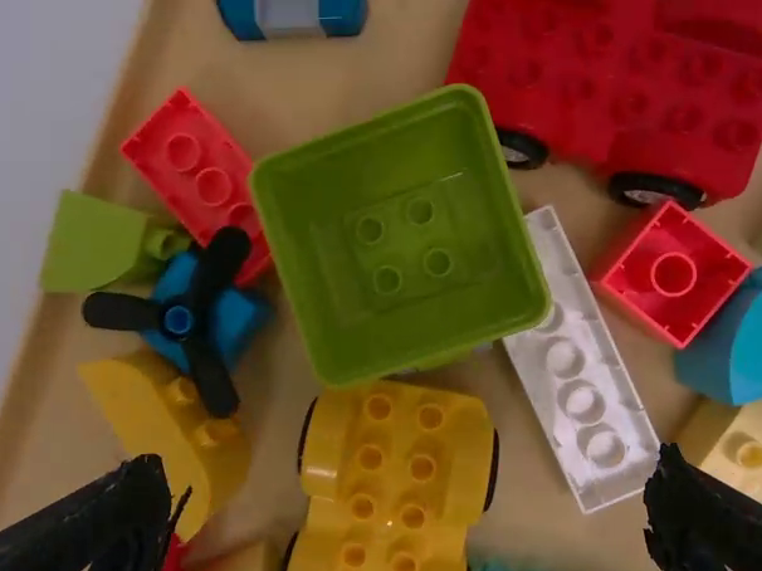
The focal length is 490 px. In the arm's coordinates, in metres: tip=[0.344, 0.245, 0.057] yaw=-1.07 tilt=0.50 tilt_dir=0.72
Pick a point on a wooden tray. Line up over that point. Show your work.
Wooden tray: at (279, 93)
Spot straight below the gripper: (427, 421)
Offset right in the image ≈ -0.054 m
Offset up in the image ≈ 0.114 m
Image right, in the arm's axes = (cos(yaw), sin(yaw)) = (cos(-1.07), sin(-1.07)) = (0.480, -0.877)
Image up, in the arm's axes = (-sin(yaw), cos(yaw)) = (0.877, 0.480)
Move = offset right × image right + offset up × image up = -0.054 × (0.480, -0.877) + 0.114 × (0.877, 0.480) = (0.074, 0.102) m
Target = tip + move = (0.344, 0.245) + (0.074, 0.102) = (0.418, 0.347) m
Length of the move = √(0.074² + 0.102²) = 0.126 m
Already lined up (within 0.02 m)? 0.126 ≥ 0.02, so no
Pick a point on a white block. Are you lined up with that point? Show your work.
White block: at (570, 365)
Spot straight below the gripper: (427, 421)
Offset right in the image ≈ 0.046 m
Offset up in the image ≈ 0.017 m
Image right, in the arm's axes = (cos(yaw), sin(yaw)) = (cos(-1.07), sin(-1.07)) = (0.480, -0.877)
Image up, in the arm's axes = (-sin(yaw), cos(yaw)) = (0.877, 0.480)
Move = offset right × image right + offset up × image up = 0.046 × (0.480, -0.877) + 0.017 × (0.877, 0.480) = (0.037, -0.032) m
Target = tip + move = (0.344, 0.245) + (0.037, -0.032) = (0.381, 0.213) m
Length of the move = √(0.037² + (-0.032)²) = 0.049 m
Lined up (within 0.02 m)? 0.049 ≥ 0.02, so no
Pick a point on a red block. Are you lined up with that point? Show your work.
Red block: at (193, 162)
Spot straight below the gripper: (427, 421)
Offset right in the image ≈ -0.080 m
Offset up in the image ≈ 0.086 m
Image right, in the arm's axes = (cos(yaw), sin(yaw)) = (cos(-1.07), sin(-1.07)) = (0.480, -0.877)
Image up, in the arm's axes = (-sin(yaw), cos(yaw)) = (0.877, 0.480)
Move = offset right × image right + offset up × image up = -0.080 × (0.480, -0.877) + 0.086 × (0.877, 0.480) = (0.037, 0.111) m
Target = tip + move = (0.344, 0.245) + (0.037, 0.111) = (0.381, 0.356) m
Length of the move = √(0.037² + 0.111²) = 0.117 m
Lined up (within 0.02 m)? 0.117 ≥ 0.02, so no
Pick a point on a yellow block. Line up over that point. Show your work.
Yellow block: at (154, 409)
Spot straight below the gripper: (427, 421)
Offset right in the image ≈ -0.084 m
Offset up in the image ≈ 0.004 m
Image right, in the arm's axes = (cos(yaw), sin(yaw)) = (cos(-1.07), sin(-1.07)) = (0.480, -0.877)
Image up, in the arm's axes = (-sin(yaw), cos(yaw)) = (0.877, 0.480)
Move = offset right × image right + offset up × image up = -0.084 × (0.480, -0.877) + 0.004 × (0.877, 0.480) = (-0.037, 0.076) m
Target = tip + move = (0.344, 0.245) + (-0.037, 0.076) = (0.307, 0.321) m
Length of the move = √((-0.037)² + 0.076²) = 0.085 m
Already lined up (within 0.02 m)? 0.085 ≥ 0.02, so no
